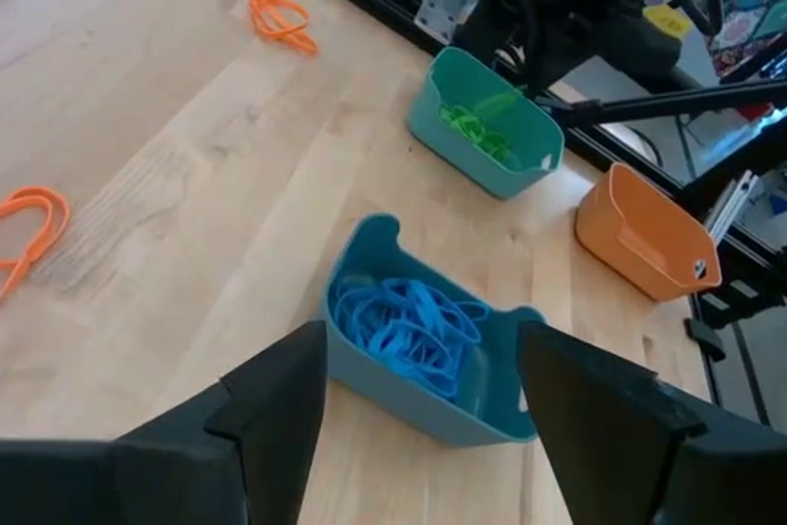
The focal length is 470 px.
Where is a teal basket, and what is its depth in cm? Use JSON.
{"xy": [465, 85], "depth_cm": 50.4}
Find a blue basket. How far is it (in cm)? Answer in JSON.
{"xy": [429, 413], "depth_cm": 27.1}
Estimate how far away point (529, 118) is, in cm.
50.6
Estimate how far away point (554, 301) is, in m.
0.440
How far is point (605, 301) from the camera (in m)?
0.479
